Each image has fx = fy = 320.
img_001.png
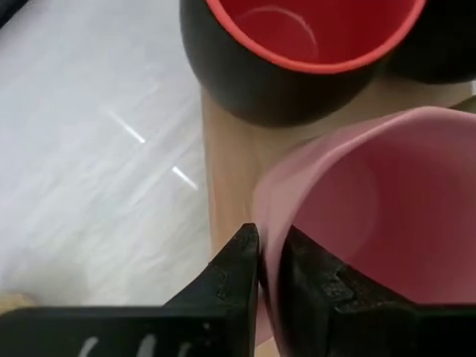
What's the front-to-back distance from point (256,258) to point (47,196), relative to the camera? 10.7 inches
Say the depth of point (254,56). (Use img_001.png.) 4.4 inches
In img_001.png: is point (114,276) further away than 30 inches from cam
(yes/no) No
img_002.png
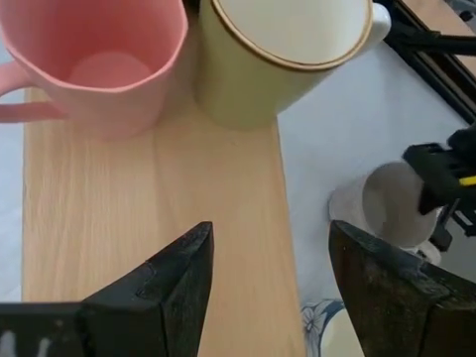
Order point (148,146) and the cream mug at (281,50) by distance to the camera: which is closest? The cream mug at (281,50)
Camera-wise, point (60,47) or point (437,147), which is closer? Point (60,47)
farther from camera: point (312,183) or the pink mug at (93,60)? Point (312,183)
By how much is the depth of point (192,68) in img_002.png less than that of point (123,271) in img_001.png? 3.3 inches
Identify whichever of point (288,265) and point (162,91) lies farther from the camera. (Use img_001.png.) Point (162,91)
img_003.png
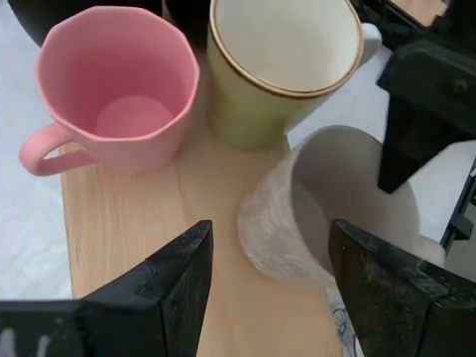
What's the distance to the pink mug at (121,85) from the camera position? 9.7 inches
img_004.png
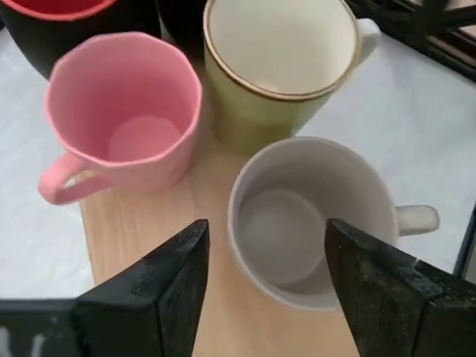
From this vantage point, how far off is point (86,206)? 10.2 inches
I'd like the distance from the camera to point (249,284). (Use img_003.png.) 10.4 inches
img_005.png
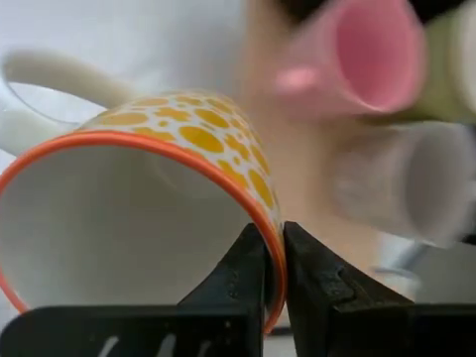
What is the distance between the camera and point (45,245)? 4.6 inches
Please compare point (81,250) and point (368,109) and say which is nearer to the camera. Point (81,250)
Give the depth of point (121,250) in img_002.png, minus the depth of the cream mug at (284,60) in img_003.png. 1.9 inches
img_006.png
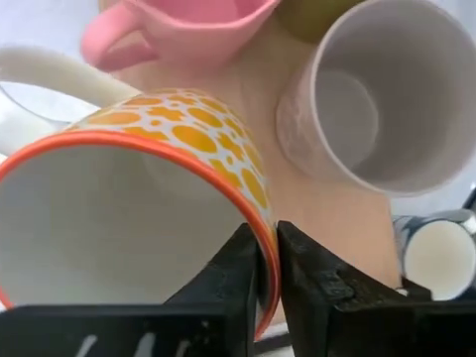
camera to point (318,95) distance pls 10.0 inches
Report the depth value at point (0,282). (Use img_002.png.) 13.1 inches
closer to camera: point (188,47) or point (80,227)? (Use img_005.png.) Point (80,227)
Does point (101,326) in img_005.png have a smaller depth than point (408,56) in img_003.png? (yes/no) Yes
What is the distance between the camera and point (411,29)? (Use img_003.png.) 21.2 inches
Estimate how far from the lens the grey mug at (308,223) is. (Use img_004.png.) 11.0 inches
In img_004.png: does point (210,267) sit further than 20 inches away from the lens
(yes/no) No
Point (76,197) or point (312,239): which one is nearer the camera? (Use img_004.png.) Point (76,197)
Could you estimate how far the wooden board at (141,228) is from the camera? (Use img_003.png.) 10.1 inches
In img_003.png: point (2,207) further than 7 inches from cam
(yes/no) Yes
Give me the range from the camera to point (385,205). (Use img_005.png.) 10.2 inches
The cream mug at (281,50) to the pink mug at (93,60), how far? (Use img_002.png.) 5.9 inches
